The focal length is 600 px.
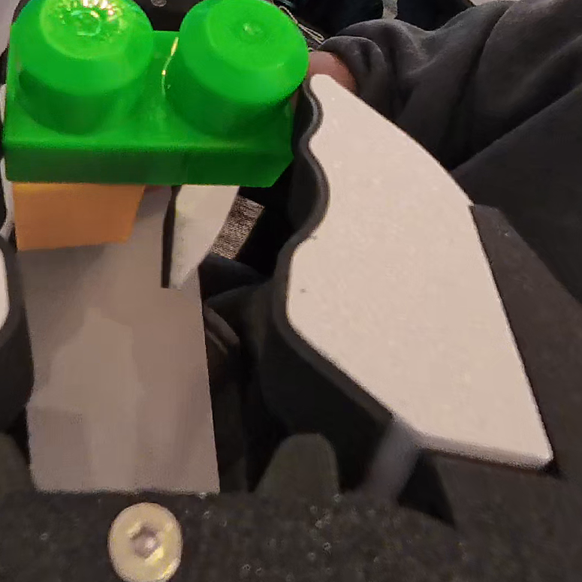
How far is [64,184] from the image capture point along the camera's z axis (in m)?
0.123

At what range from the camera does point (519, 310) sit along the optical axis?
85mm

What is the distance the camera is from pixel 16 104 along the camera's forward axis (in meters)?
0.108

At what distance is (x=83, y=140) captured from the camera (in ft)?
0.364

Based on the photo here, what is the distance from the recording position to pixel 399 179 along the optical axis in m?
0.099

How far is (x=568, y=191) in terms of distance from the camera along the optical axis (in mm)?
352
